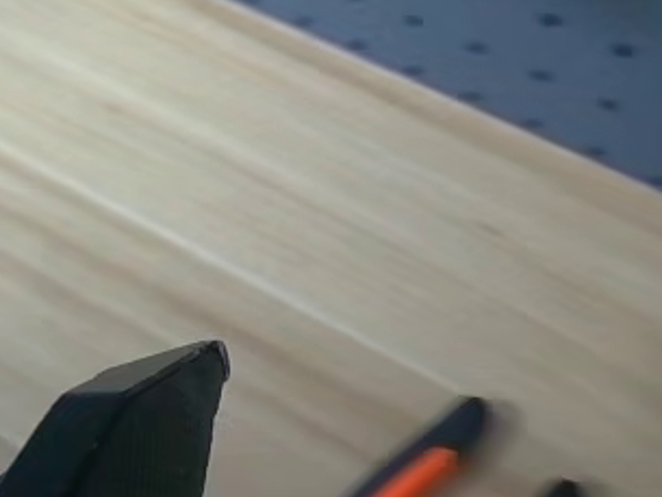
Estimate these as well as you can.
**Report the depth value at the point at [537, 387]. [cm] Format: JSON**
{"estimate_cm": 27.0}

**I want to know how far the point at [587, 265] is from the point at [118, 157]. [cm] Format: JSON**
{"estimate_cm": 17.7}

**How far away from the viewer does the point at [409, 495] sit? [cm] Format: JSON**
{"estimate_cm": 24.0}

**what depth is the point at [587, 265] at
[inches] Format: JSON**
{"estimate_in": 11.6}

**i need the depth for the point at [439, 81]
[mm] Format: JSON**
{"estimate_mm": 329}

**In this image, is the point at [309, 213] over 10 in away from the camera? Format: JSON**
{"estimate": true}

